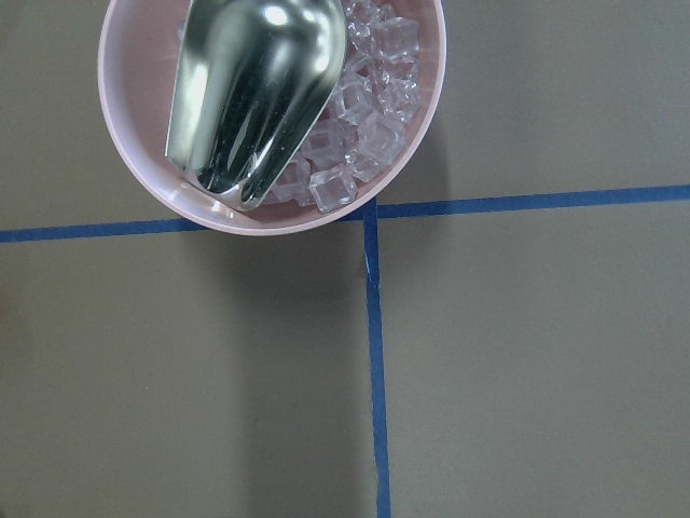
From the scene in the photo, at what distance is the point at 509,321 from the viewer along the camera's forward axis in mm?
356

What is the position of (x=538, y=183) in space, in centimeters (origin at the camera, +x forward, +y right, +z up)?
(35.4, 13.7, 5.2)

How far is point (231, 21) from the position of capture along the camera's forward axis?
0.287 m

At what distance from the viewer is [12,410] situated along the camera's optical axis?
40.7 cm

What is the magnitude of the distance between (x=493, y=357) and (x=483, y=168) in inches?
5.35

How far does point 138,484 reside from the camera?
1.287ft

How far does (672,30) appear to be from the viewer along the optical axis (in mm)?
343

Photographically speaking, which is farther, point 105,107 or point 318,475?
point 318,475

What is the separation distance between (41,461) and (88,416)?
57 millimetres

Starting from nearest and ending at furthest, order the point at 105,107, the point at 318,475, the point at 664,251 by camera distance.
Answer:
1. the point at 105,107
2. the point at 664,251
3. the point at 318,475

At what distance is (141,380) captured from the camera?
1.288 feet

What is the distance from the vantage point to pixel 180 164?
1.032ft

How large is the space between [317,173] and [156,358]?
19.9cm

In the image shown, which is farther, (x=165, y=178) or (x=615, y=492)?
(x=615, y=492)

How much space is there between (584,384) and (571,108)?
0.639ft

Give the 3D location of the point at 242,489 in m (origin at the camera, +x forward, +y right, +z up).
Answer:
(0.381, -0.079, -0.178)

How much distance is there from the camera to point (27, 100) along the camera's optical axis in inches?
16.11
